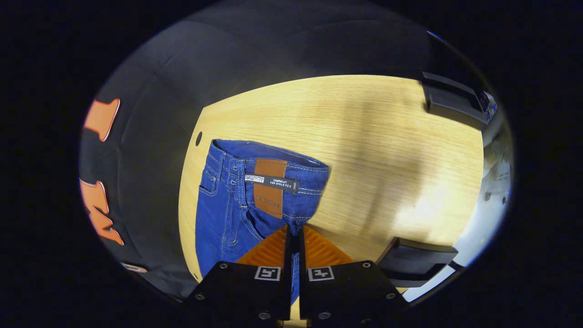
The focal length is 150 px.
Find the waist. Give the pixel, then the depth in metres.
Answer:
[273, 171], 0.161 metres

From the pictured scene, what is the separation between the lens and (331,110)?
6.23 inches

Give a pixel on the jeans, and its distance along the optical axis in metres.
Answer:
(237, 200), 0.194 metres

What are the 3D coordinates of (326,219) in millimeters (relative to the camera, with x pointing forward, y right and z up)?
(140, 35, -60)

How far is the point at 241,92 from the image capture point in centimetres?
56.4

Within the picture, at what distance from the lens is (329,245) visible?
0.100 m

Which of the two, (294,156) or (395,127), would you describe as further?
(294,156)

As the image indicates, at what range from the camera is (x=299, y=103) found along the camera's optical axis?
7.48 inches

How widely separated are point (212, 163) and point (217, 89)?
47.5 cm

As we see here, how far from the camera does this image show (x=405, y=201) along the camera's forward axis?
9.9 centimetres

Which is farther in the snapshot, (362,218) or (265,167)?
(265,167)

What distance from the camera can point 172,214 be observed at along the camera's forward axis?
20.36 inches

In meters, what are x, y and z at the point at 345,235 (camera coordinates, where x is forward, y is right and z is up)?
(0.124, 0.052, -0.076)

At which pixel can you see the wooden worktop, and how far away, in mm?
(365, 136), 131 mm

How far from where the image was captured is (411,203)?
94 millimetres

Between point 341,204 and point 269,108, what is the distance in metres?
0.199

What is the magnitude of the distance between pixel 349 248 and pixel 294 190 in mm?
91

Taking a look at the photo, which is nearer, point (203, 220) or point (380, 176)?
point (380, 176)

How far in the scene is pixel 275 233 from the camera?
124mm

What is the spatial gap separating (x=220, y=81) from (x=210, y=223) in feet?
2.030
